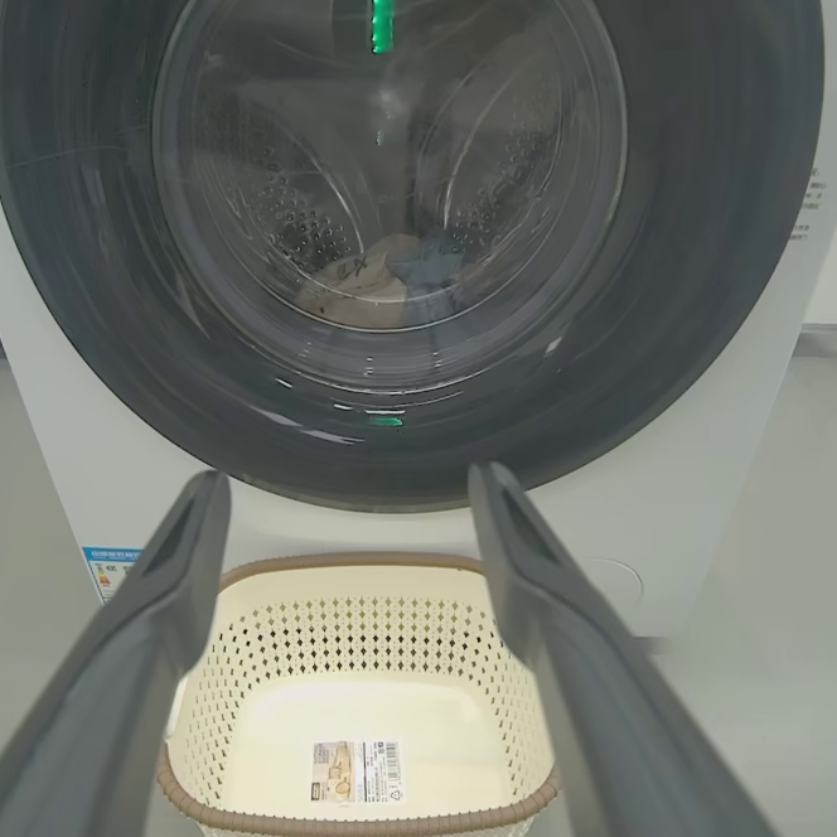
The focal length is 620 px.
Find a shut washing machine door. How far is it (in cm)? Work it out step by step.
Location: (71, 183)
Edge pixels: (8, 220), (792, 220)
Size in the image = 792 - 8 = 784 px
Real size ≈ 48.8 cm
Distance = focal length × real size / size in the image = 620 × 48.8 / 784 = 38.6 cm
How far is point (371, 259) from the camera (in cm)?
47.9
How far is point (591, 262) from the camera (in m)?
0.417
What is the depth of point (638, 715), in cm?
6.4
